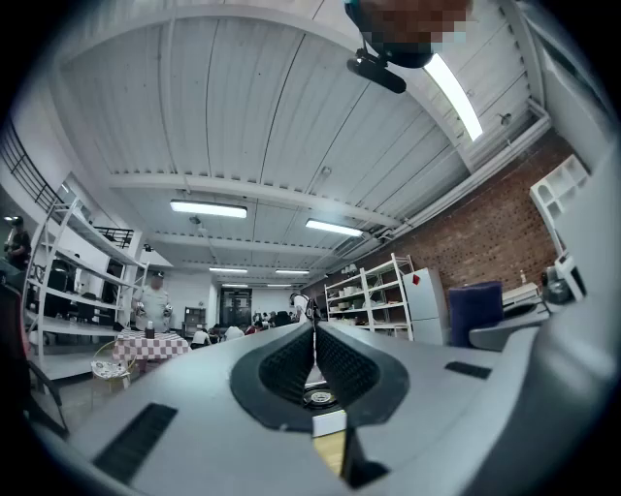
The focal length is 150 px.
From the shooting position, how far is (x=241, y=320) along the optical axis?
16.164 feet

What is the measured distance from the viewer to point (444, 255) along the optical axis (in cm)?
232.5

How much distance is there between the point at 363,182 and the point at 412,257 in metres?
2.075

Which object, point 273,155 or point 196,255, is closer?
point 273,155

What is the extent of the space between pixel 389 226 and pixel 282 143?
2814 mm

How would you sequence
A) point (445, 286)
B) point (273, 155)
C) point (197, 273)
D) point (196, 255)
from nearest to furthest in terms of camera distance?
point (273, 155) < point (445, 286) < point (196, 255) < point (197, 273)

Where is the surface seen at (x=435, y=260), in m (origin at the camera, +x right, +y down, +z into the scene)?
(2.521, 0.203, 2.495)

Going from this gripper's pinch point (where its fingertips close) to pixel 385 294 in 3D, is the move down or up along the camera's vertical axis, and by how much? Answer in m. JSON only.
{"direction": "down", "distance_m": 1.105}

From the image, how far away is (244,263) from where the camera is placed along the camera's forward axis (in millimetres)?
4949

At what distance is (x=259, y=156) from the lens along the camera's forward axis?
1.614 m

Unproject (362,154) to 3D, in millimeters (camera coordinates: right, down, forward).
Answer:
(665, -1289, 1699)

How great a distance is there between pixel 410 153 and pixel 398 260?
1.991 metres

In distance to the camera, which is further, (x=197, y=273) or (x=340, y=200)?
(x=197, y=273)

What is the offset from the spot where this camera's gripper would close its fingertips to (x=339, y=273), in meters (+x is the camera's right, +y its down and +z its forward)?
(0.947, 0.798, 5.096)

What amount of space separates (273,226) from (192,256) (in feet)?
10.745

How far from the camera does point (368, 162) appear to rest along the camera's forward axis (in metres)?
1.812

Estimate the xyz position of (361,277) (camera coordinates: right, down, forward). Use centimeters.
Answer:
(121.2, 68.2, 350.7)

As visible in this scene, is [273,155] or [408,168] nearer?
[273,155]

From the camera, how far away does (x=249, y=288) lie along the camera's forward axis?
542.8 cm

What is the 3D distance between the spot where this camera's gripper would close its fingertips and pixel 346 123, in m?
1.951

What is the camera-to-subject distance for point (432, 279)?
2.082 meters

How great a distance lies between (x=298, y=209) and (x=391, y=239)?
230.9 centimetres

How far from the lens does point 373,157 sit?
1738mm

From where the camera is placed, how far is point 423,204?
8.958ft

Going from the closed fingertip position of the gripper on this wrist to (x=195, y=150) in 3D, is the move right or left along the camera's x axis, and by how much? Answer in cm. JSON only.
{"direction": "left", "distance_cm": 147.6}

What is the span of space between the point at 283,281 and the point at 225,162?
469.6 cm

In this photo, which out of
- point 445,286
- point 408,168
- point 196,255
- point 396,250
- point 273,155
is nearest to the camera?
point 273,155
